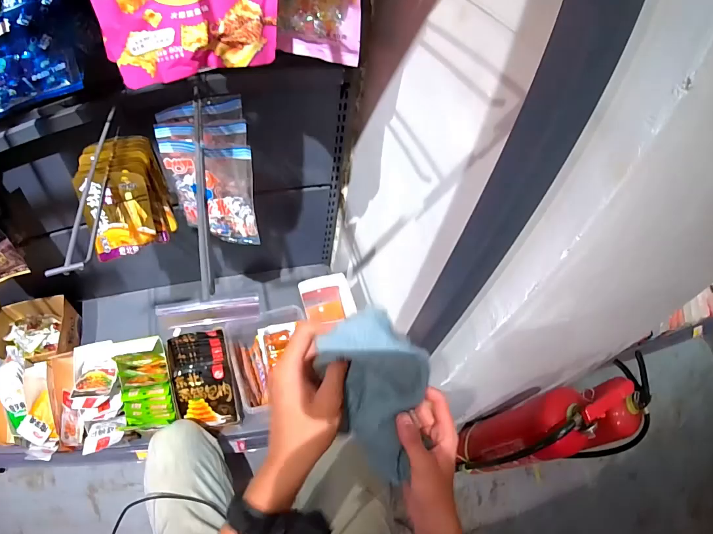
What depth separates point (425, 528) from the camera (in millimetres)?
342

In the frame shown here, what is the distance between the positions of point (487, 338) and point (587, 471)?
93.1cm

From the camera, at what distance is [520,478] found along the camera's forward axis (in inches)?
35.58

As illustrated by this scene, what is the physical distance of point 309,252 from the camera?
3.226 feet

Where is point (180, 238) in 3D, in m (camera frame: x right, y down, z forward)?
(-0.384, -0.073, 0.831)

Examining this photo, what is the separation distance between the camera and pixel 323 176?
2.575ft

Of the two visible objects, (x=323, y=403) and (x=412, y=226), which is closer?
(x=323, y=403)

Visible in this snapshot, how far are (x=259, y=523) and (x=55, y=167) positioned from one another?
650 mm

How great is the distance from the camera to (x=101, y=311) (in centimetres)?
85.2

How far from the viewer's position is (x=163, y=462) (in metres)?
0.559

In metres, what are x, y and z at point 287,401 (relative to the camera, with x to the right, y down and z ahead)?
(-0.057, 0.113, 0.322)

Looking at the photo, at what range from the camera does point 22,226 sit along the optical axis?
22.53 inches

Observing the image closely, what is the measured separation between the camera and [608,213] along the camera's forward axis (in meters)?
0.254

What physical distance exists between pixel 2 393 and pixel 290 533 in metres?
0.763

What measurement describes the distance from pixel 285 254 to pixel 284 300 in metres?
0.113

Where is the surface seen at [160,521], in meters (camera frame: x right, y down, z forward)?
(-0.300, 0.397, 0.483)

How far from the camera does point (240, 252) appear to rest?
2.976 ft

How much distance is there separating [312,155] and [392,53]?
260 mm

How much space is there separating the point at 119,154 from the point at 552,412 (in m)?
0.788
